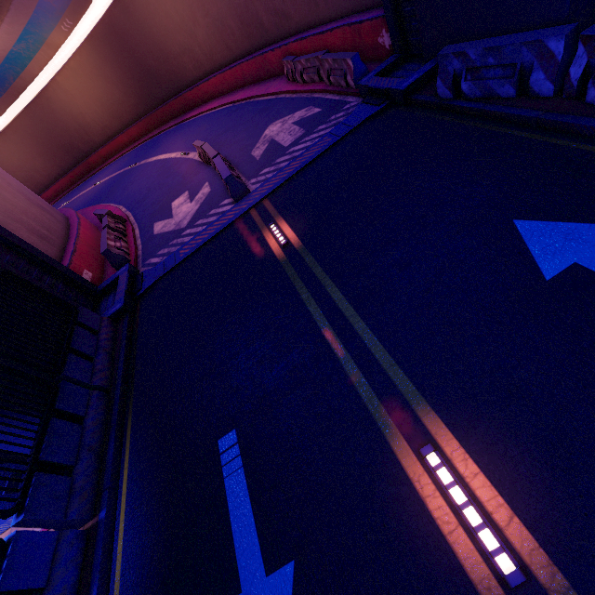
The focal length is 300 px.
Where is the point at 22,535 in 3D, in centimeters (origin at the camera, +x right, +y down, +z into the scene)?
(-389, 337, 421)

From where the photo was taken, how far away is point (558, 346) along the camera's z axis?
3336 mm

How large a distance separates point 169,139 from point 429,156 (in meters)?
22.8

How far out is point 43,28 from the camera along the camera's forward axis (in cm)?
2395

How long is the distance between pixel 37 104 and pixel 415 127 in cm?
4098

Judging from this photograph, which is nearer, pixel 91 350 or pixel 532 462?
pixel 532 462

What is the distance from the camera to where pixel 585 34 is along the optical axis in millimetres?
4504

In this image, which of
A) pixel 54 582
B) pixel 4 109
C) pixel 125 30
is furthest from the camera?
pixel 4 109

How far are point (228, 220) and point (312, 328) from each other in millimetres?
5564

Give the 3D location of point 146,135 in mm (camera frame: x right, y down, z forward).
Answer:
(-15377, -16513, 30281)

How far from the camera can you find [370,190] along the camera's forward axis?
6.71m

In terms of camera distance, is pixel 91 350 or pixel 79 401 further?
pixel 91 350

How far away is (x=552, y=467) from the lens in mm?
2816

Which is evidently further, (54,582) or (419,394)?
(54,582)

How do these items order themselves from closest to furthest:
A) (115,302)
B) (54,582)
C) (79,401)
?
(54,582) → (79,401) → (115,302)

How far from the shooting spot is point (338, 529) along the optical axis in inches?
132

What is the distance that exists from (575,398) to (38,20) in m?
38.2

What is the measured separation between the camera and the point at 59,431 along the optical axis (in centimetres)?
542

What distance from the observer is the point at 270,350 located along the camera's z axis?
5.43 meters

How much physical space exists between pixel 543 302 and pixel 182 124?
27.9 m

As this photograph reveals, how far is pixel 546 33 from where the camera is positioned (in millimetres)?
4977

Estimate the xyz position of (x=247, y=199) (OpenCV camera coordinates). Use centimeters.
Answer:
(-158, -312, 947)

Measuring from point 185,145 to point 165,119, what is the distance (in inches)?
489
